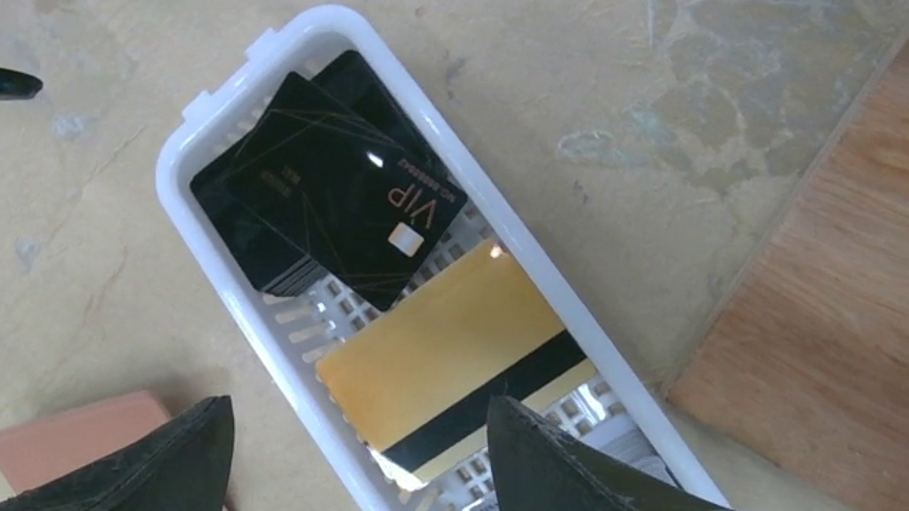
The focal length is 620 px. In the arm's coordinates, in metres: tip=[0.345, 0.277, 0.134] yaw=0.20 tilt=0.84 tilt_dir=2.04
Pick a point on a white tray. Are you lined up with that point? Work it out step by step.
White tray: pixel (293, 327)
Spot straight below the gripper: (426, 372)
Error right in the picture ~ -0.057 m
Error up in the picture ~ 0.017 m
Picture right, in the arm's axes = (cos(yaw), sin(yaw)) = (cos(0.20), sin(0.20)) = (0.980, 0.199)
Picture up, in the arm's axes = (-sin(yaw), cos(yaw)) = (-0.199, 0.980)
Move = error right * picture right + error up * picture up = -0.057 * (0.980, 0.199) + 0.017 * (-0.199, 0.980) = (-0.059, 0.005) m
Target = tip + move = (0.345, 0.277) + (-0.059, 0.005) = (0.286, 0.282) m
Distance to move = sqrt((-0.059)**2 + 0.005**2) = 0.059 m
Lined up (within 0.02 m)? 0.059 >= 0.02, so no
